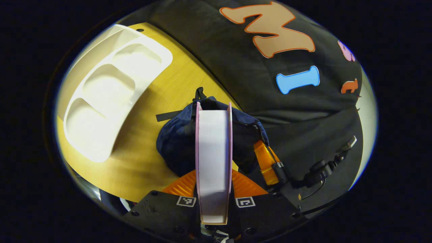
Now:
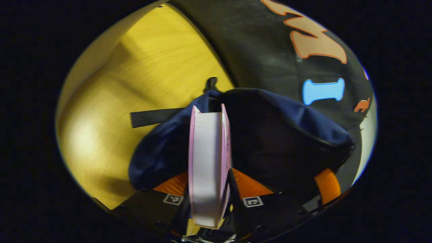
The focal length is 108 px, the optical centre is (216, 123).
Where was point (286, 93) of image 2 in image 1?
[263, 88]
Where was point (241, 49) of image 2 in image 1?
[219, 62]
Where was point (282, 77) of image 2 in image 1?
[256, 76]
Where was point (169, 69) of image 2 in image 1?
[174, 91]
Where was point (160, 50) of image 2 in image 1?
[164, 79]
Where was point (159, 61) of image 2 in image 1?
[166, 87]
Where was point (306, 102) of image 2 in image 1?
[284, 92]
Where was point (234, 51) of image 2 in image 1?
[215, 64]
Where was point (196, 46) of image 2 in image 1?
[186, 67]
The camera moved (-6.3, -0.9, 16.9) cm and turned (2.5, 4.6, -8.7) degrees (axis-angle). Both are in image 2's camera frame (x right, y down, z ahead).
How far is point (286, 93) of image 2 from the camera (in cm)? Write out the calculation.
Same point in image 1: (263, 88)
Lens distortion: too large to triangulate
Depth ≈ 40.3 cm
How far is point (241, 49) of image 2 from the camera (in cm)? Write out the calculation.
Same point in image 1: (219, 62)
Lens distortion: too large to triangulate
Depth ≈ 31.3 cm
